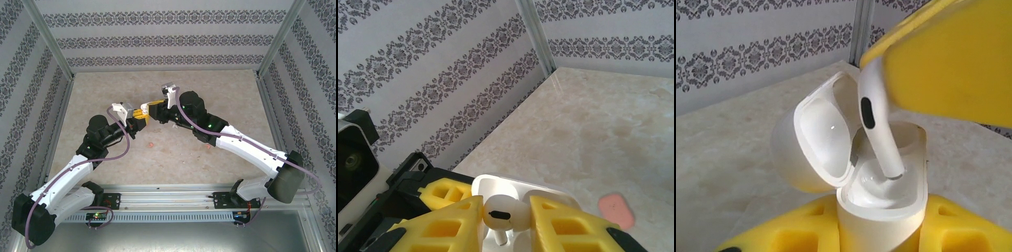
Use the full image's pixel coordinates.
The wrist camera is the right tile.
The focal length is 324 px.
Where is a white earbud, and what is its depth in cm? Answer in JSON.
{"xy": [875, 114], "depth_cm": 8.0}
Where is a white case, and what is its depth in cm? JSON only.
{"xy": [881, 212], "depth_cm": 7.0}
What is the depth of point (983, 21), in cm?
6.4
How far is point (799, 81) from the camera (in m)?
0.772
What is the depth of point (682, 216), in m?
0.405
